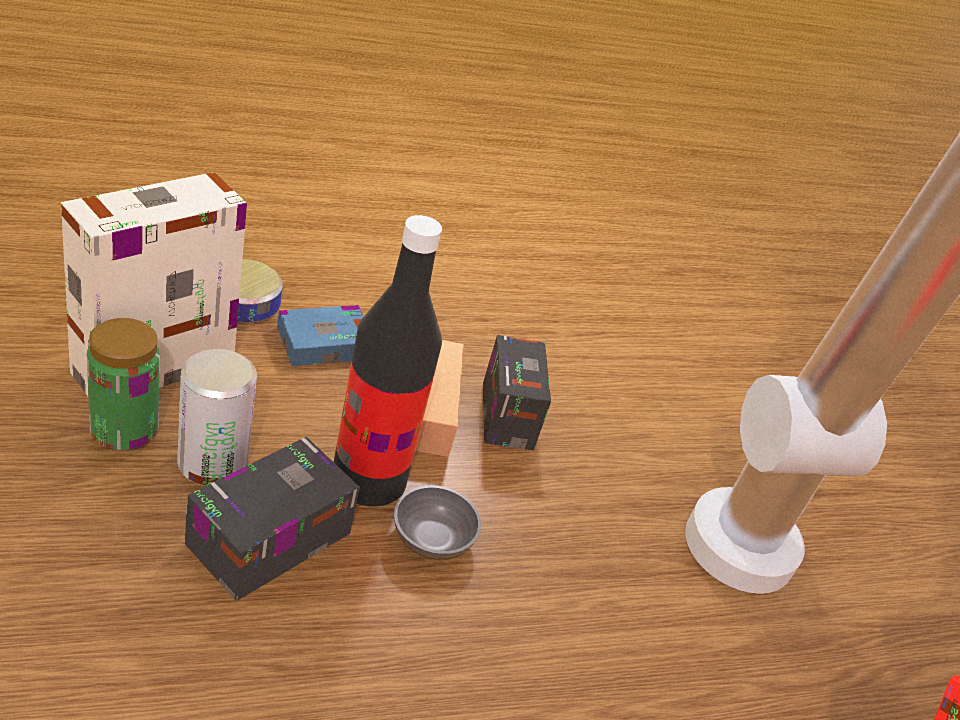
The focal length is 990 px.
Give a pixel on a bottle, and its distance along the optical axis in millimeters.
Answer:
(392, 374), 856 millimeters

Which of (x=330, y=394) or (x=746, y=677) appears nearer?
(x=746, y=677)

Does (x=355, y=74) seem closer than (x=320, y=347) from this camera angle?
No

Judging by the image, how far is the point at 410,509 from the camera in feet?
3.140

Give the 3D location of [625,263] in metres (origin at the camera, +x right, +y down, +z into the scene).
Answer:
(0.208, -0.138, 1.416)

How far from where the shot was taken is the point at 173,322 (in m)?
0.980

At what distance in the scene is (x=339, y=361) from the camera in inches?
43.87

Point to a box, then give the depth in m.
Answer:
[515,393], 1.025 m

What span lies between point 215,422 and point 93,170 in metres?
0.586

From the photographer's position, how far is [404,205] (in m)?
1.405

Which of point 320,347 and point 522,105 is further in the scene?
point 522,105

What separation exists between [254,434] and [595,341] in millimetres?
462

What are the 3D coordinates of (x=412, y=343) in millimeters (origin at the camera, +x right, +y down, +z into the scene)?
(-58, -14, 845)

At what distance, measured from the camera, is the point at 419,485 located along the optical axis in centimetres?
99.8

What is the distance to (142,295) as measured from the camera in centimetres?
93.2

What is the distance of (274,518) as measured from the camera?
0.841m

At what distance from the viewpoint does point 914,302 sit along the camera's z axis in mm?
767

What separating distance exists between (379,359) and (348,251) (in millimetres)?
467

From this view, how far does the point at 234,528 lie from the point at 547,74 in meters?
1.303
